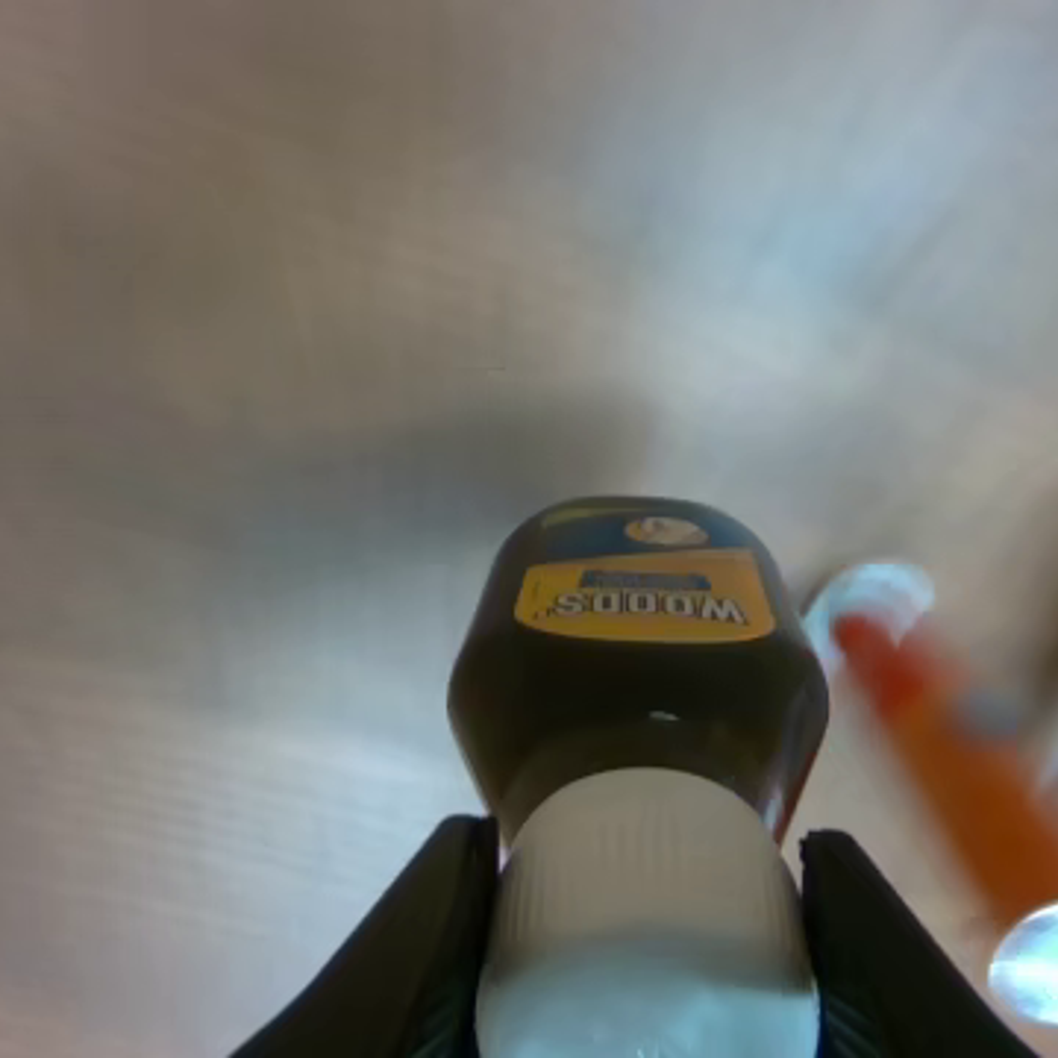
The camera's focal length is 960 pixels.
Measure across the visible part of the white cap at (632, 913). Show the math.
Real span: about 2.6 cm
Edge pixels: (498, 913), (797, 913)
Span in pixels = 797 - 498 = 299 px
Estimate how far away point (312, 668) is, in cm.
26.7
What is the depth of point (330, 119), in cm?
22.2
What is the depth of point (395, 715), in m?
0.274
